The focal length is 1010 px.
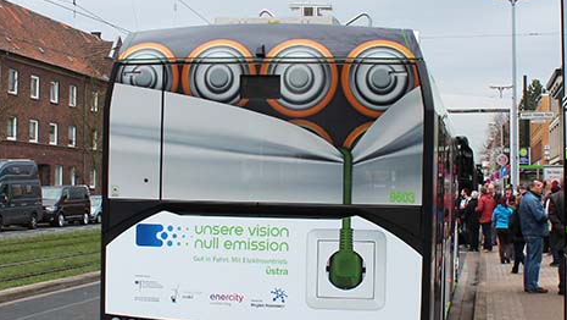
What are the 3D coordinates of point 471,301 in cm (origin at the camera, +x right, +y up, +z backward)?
(293, -219, -1577)

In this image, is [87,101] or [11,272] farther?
[87,101]

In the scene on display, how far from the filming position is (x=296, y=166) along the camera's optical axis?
7.42 metres

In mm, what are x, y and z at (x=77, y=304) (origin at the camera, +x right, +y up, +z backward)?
(-2978, -2086, -14681)

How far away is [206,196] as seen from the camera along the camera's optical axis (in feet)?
24.7

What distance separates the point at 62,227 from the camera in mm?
43698

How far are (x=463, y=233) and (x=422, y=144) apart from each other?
22.3 meters

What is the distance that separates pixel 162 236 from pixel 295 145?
1211mm

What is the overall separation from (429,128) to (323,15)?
1.60m

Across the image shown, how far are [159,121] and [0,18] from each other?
56.4 m

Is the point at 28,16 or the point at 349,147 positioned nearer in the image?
the point at 349,147

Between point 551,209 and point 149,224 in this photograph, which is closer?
point 149,224

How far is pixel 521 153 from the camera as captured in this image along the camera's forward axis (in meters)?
56.0

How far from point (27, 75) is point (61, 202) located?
1655 cm

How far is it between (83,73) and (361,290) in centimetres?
6179

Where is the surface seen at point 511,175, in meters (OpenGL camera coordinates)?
(9.51, -0.63, -42.07)

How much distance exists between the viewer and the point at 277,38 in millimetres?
7646

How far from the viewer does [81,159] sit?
2641 inches

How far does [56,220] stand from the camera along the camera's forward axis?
45.3 metres

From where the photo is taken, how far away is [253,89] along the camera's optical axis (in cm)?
755

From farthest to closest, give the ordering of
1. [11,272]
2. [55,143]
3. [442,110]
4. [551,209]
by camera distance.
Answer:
[55,143]
[11,272]
[551,209]
[442,110]

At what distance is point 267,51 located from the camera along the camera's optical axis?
7.58m

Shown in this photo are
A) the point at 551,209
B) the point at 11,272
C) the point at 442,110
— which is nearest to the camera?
the point at 442,110
